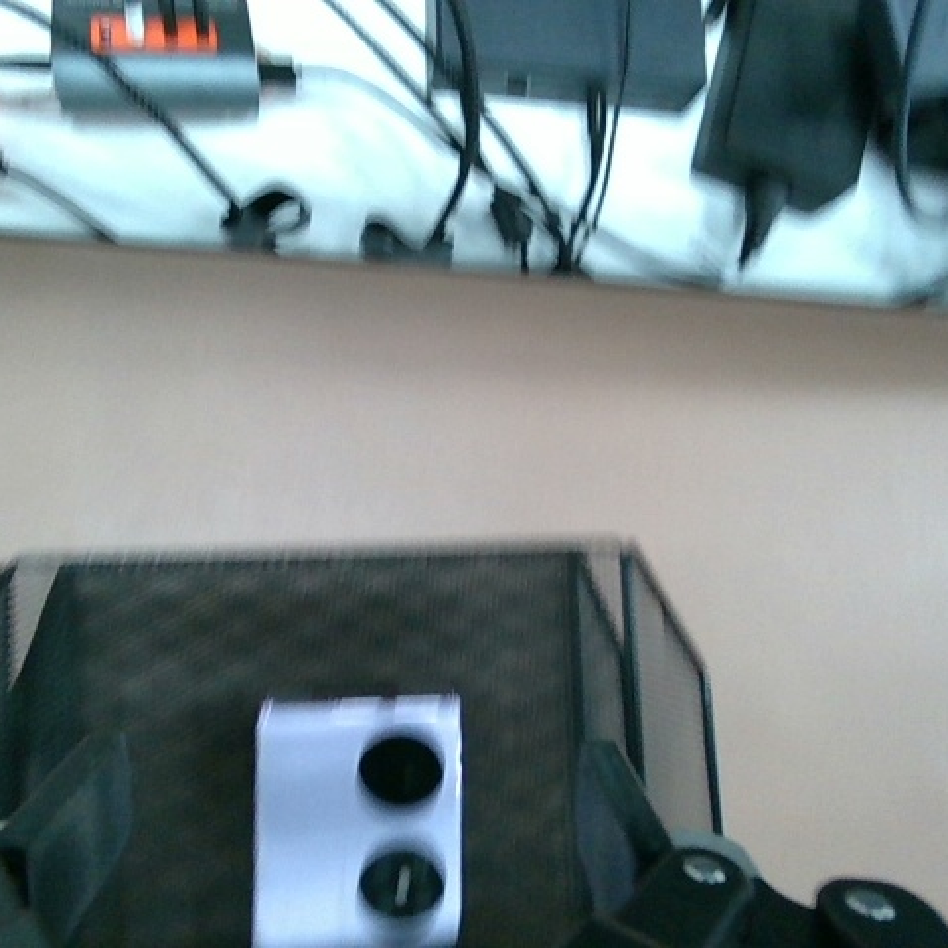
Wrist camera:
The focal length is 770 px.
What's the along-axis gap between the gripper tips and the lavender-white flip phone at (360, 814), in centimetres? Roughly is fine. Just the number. 10
